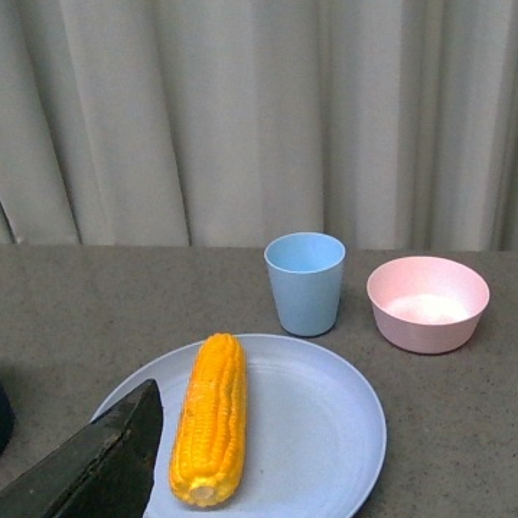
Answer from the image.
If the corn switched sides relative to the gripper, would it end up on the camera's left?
No
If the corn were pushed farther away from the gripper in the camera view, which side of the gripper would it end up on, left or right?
Left
